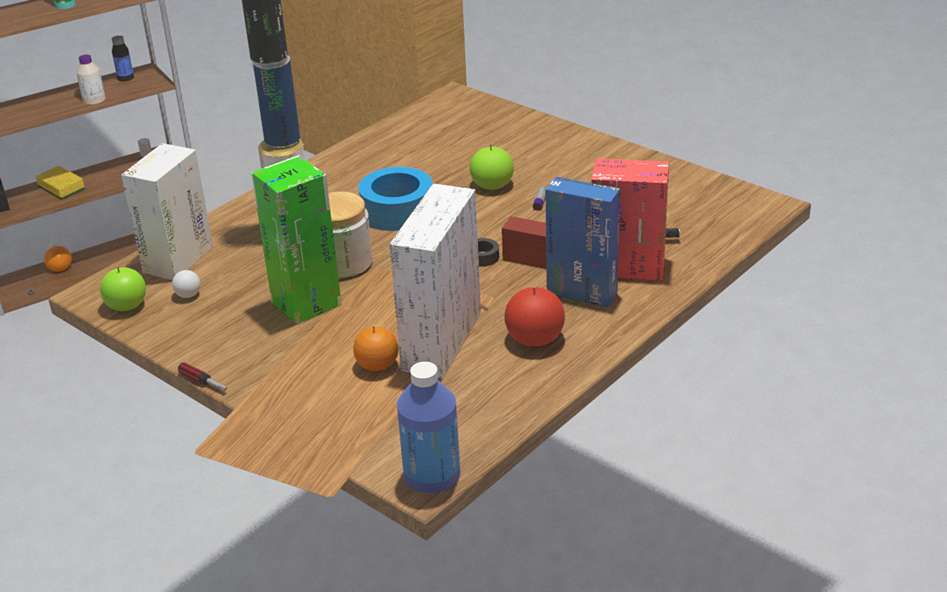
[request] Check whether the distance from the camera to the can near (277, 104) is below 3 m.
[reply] Yes.
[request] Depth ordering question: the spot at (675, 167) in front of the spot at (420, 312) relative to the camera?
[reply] No.
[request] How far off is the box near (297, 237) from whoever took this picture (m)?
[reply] 1.77 m.
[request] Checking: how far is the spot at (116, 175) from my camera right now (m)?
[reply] 3.47 m.
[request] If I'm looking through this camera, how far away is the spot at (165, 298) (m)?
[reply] 1.90 m.
